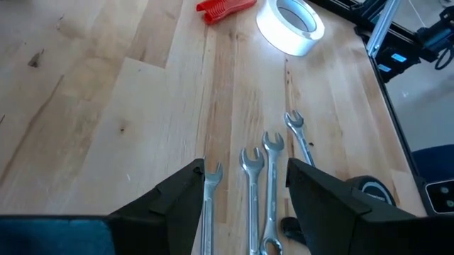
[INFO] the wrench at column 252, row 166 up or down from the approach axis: down
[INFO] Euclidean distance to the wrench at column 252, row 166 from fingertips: 5.7 inches
